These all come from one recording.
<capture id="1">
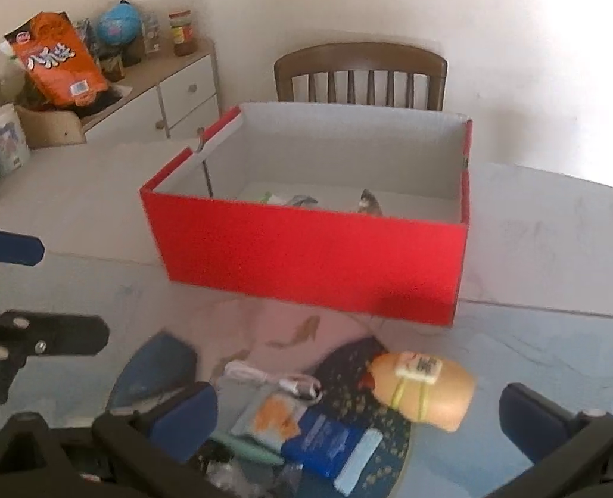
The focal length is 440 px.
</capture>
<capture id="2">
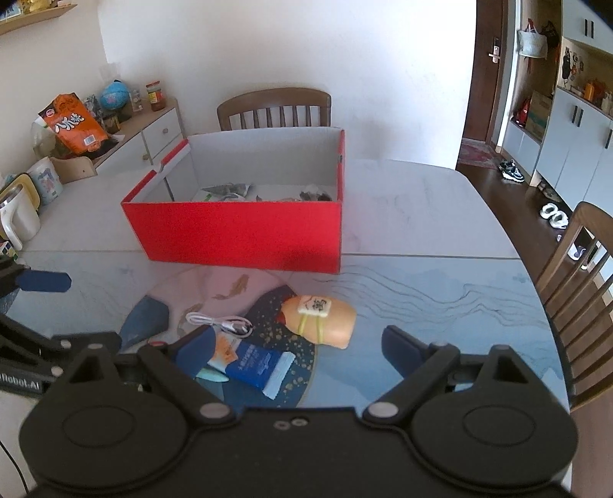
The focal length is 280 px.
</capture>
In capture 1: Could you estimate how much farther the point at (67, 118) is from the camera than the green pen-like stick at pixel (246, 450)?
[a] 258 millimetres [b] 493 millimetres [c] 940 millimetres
b
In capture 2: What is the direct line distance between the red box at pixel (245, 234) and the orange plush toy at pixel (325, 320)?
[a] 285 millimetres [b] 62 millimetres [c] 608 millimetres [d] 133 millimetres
d
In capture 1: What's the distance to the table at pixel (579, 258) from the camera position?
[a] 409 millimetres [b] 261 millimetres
a
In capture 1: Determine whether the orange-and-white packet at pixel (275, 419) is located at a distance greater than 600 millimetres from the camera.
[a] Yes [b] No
b
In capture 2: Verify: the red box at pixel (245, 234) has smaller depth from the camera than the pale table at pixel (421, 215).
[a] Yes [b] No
a
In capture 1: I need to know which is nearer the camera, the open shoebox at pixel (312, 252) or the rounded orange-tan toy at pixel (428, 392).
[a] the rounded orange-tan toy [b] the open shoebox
a
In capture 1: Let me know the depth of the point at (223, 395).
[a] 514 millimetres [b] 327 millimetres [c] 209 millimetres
b
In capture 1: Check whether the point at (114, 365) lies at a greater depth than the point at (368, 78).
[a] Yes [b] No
b
